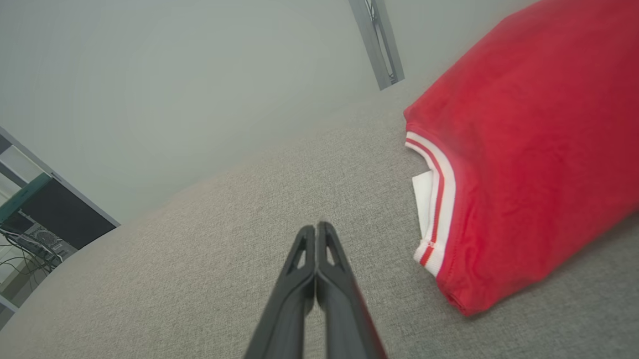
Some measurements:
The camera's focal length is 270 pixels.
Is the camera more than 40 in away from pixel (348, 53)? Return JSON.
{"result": false}
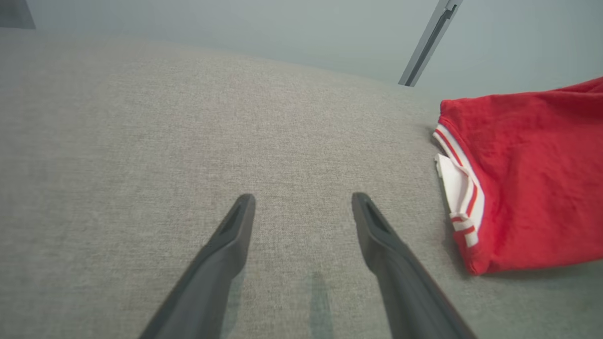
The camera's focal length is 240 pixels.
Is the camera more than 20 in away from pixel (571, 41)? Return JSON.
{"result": true}
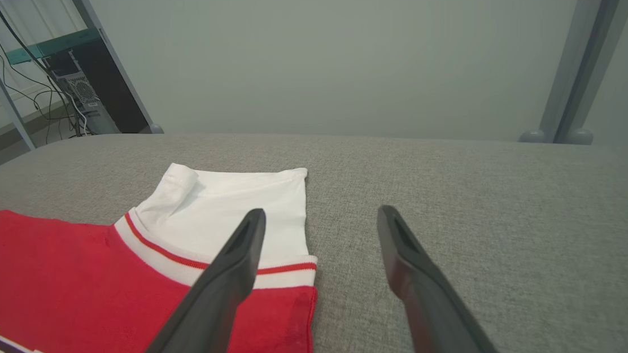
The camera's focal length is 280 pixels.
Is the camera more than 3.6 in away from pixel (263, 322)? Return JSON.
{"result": true}
